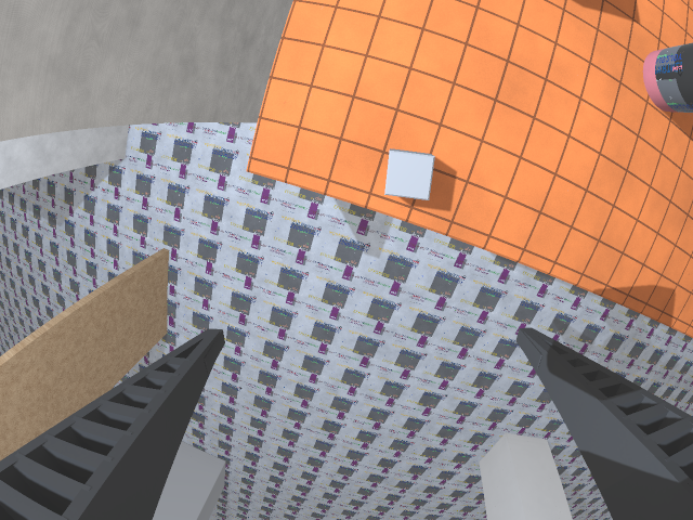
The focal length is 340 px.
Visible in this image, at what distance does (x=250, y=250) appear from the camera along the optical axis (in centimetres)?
128.3

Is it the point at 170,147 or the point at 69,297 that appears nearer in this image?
the point at 170,147

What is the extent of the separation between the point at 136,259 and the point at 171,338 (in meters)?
0.436

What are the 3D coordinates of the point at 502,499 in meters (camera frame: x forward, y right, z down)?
(1.183, 0.726, 1.113)

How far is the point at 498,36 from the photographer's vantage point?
166 mm

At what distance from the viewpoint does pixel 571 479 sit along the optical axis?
1567 mm

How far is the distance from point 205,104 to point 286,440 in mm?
1723

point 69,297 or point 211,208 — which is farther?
point 69,297

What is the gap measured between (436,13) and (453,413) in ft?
5.280

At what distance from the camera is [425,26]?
0.171m

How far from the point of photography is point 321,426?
62.48 inches

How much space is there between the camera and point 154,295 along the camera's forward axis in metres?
1.310

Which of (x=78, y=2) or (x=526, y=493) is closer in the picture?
(x=78, y=2)

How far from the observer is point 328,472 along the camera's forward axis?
5.727 feet

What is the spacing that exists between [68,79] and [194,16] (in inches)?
9.10

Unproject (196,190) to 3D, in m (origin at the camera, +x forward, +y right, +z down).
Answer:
(1.224, -0.588, -0.274)

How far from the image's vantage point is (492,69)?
6.88 inches
